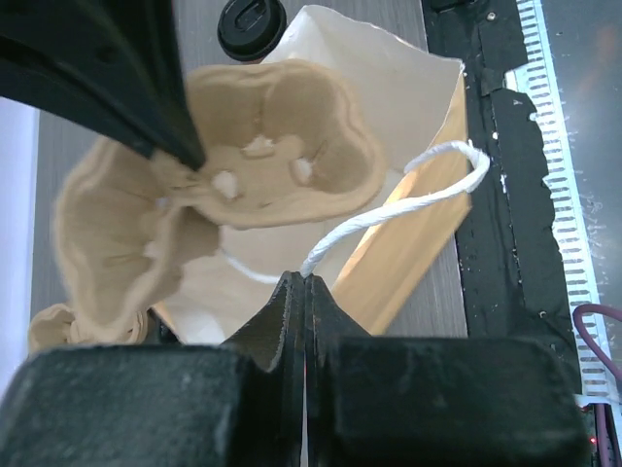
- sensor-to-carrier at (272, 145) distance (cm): 22.8
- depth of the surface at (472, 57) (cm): 45.8
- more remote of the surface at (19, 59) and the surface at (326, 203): surface at (326, 203)
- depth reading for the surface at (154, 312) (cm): 54.7
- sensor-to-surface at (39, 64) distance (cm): 10.9
